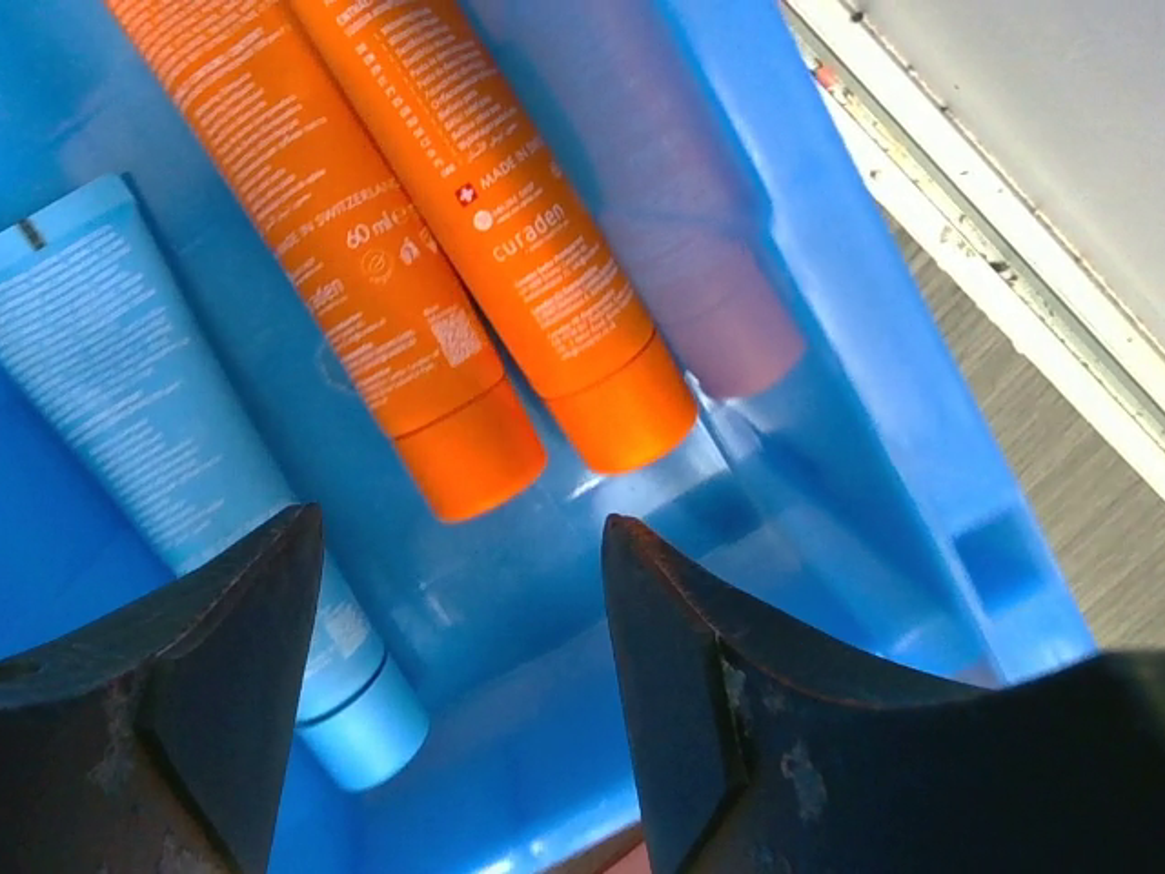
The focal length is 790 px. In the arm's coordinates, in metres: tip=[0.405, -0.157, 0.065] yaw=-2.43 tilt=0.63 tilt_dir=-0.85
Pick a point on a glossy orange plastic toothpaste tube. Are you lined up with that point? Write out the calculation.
Glossy orange plastic toothpaste tube: pixel (239, 71)
Going straight down, the gripper lands at: (458, 495)
Error right in the image ~ -0.042 m
Error up in the image ~ 0.085 m
Image right, in the arm's axes = (cos(yaw), sin(yaw)) = (cos(-2.43), sin(-2.43)) = (-0.757, -0.653)
Image up, in the arm's axes = (-sin(yaw), cos(yaw)) = (0.653, -0.757)
Move = error right * image right + error up * image up = -0.042 * (-0.757, -0.653) + 0.085 * (0.653, -0.757) = (0.087, -0.037) m
New position = tip + move = (0.405, -0.157) + (0.087, -0.037) = (0.492, -0.194) m
Distance to move = sqrt(0.087**2 + (-0.037)**2) = 0.095 m
Lined up (within 0.02 m)? 0.095 >= 0.02, so no
